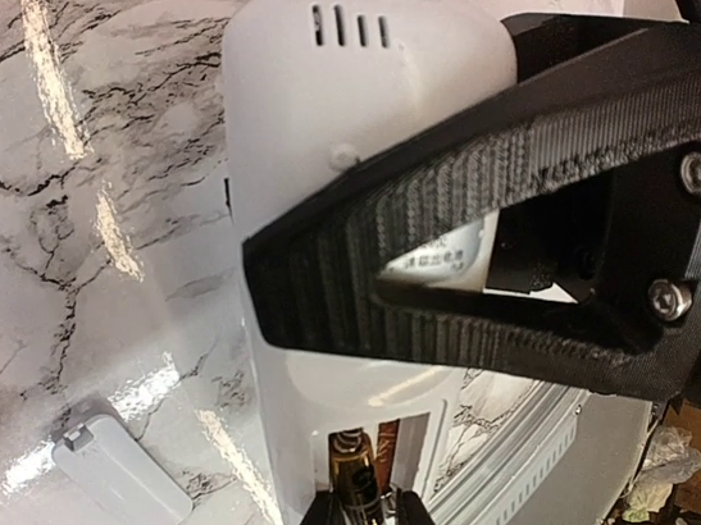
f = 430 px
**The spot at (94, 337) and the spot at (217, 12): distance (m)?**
0.113 meters

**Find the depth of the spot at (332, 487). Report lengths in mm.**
86 millimeters

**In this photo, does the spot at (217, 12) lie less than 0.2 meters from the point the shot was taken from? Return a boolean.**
true

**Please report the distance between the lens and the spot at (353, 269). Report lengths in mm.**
50 millimeters

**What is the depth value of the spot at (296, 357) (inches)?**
2.6 inches

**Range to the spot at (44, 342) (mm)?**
109 millimeters

